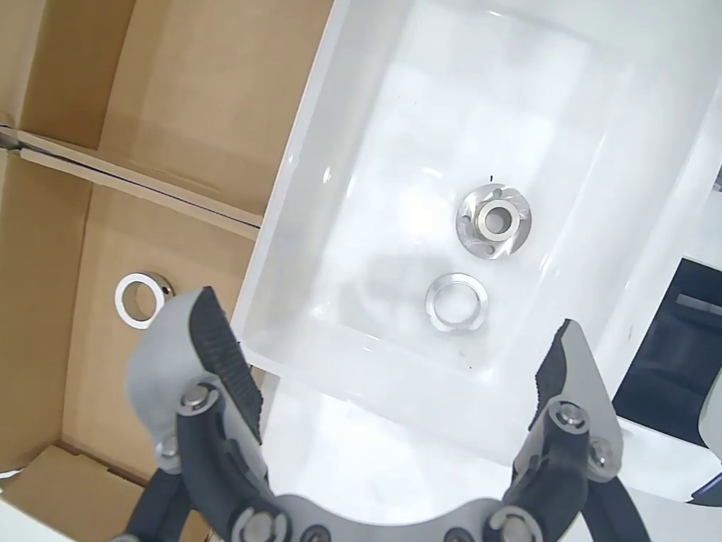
What gripper opening do I need for the silver flanged hub located at 494,215?
1. 37 cm 2. 10 cm 3. 5 cm 4. 20 cm
3
Work out how far the silver flanged hub located at 494,215 is from the camera's viewpoint.
1. 17 cm 2. 25 cm 3. 12 cm
2
